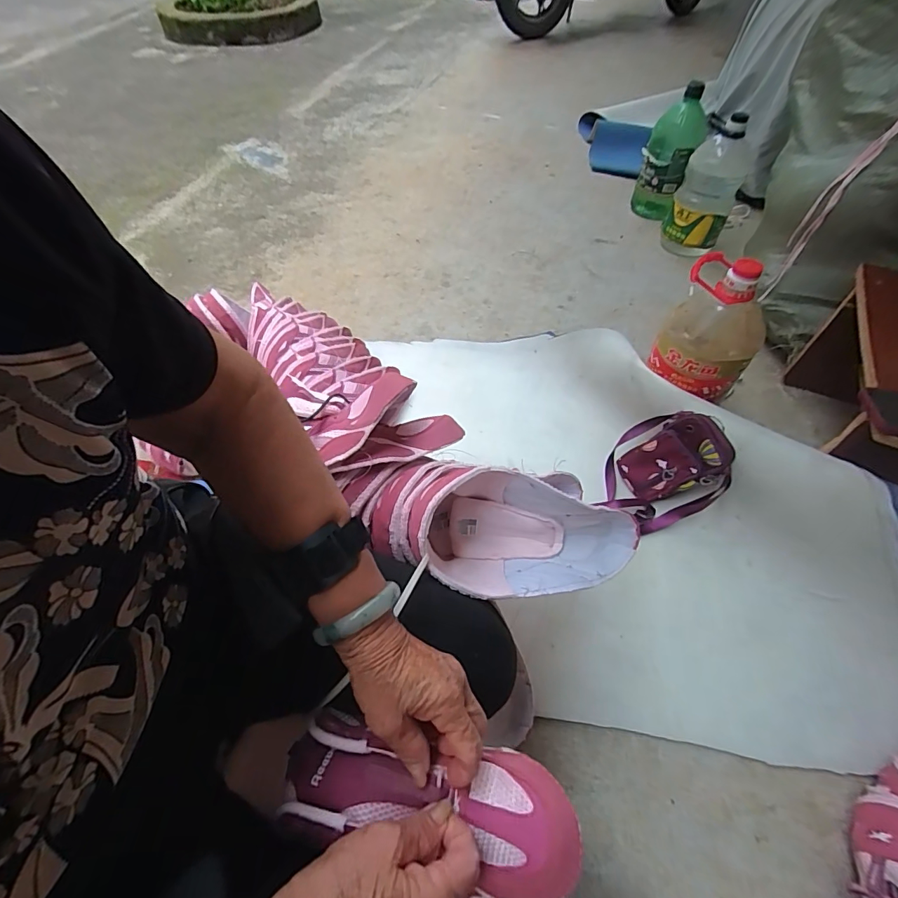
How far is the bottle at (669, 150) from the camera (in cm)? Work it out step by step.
Edge pixels: (704, 82), (637, 216)
Actual size ≈ 46.8 cm
Size in pixels = √((704 − 637)² + (216 − 82)²) = 150 px
Focal length ≈ 440 px
Depth = focal length × actual size ÷ size in pixels = 440 × 46.8 ÷ 150 = 137.3 cm
